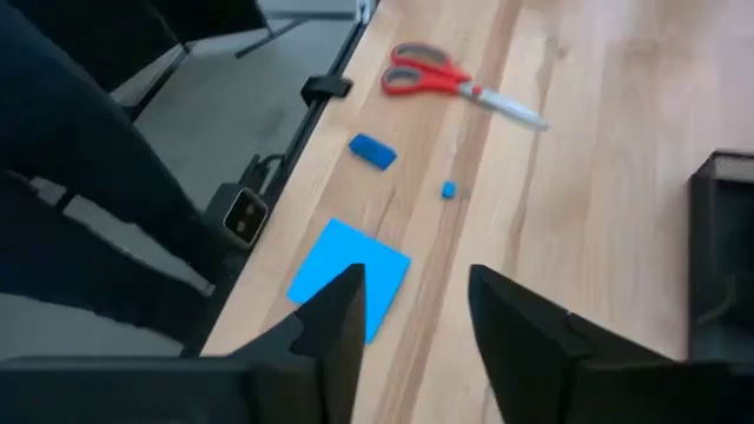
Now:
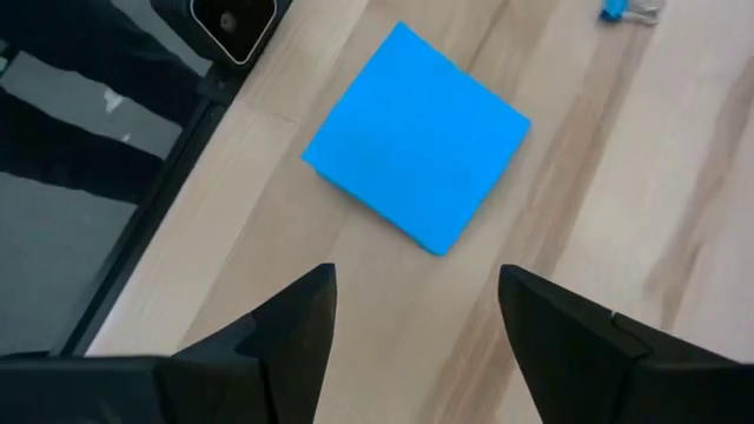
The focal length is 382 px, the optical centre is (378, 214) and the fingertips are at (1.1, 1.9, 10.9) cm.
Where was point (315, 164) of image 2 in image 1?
[293, 299]
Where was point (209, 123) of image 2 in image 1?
[230, 282]
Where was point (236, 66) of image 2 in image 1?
[245, 247]
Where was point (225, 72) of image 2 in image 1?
[239, 250]
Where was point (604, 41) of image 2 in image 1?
[446, 208]
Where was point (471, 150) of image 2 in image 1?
[377, 281]
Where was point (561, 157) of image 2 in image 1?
[429, 277]
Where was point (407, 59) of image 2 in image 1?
[340, 235]
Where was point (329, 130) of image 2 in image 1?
[299, 280]
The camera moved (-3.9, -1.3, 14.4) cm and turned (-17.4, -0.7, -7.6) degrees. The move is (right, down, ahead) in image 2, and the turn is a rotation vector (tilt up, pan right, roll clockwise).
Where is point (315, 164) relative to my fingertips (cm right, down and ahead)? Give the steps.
In image 1: (293, 299)
Lens distortion: small, but the shift is too small to rely on once the turn is undone
Depth ≈ 16.4 cm
Right of the camera = (x − centre x) × depth / focal length = (315 − 378) × 16.4 / 382 = -2.7 cm
Down from the camera = (y − centre y) × depth / focal length = (164 − 214) × 16.4 / 382 = -2.1 cm
Offset = (right, down, depth) − fingertips = (-2.7, -2.1, 16.4) − (1.1, 1.9, 10.9) = (-3.8, -4.0, 5.5) cm
Is that point where the fingertips would close? no
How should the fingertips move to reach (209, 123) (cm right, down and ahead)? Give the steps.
In image 1: (230, 282)
Lens distortion: small
With the camera's turn undone = (230, 282) rotated by (17.4, 0.7, 7.6) degrees = (235, 145)
Disparity in x = 235 − 209 = 26 px
Pixels from centre = 235 − 378 = -143 px
Depth = (focal length × move right − pixels from centre × move ahead) / disparity = (382 × (-3.9) − (-143) × 14.4) / 26 = (-1489.8 − (-2059.2)) / 26 = 569.4 / 26 = 21.9 cm
Right of the camera = (x − centre x) × depth / focal length = (209 − 378) × 21.9 / 382 = -9.7 cm
Down from the camera = (y − centre y) × depth / focal length = (123 − 214) × 21.9 / 382 = -5.2 cm
Offset = (right, down, depth) − fingertips = (-9.7, -5.2, 21.9) − (1.1, 1.9, 10.9) = (-10.8, -7.1, 11.0) cm
Is that point where the fingertips would close? no
